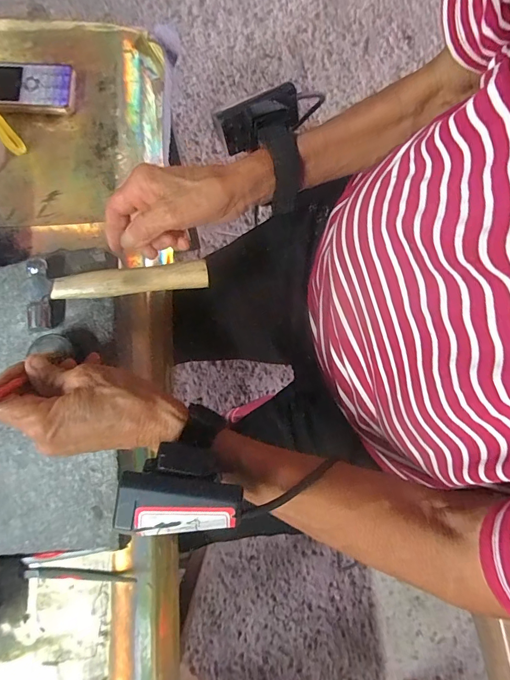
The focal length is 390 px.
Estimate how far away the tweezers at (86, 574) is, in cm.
34.1
